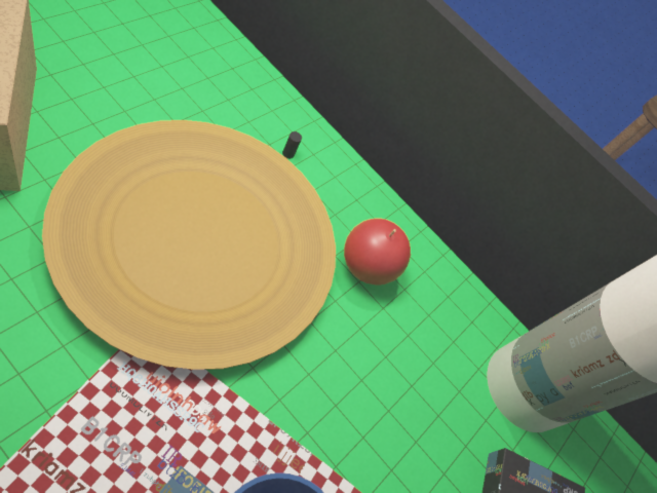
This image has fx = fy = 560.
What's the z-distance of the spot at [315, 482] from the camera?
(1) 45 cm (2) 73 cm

1

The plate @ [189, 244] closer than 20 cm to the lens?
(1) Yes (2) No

2

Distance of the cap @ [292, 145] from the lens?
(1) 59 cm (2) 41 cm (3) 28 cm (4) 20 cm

1

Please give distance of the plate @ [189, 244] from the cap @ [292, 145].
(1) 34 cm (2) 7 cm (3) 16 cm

3

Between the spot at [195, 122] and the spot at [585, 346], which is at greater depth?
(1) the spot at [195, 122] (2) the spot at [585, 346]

1

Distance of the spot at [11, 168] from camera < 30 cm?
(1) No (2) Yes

1

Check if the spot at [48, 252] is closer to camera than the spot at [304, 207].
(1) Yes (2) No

1

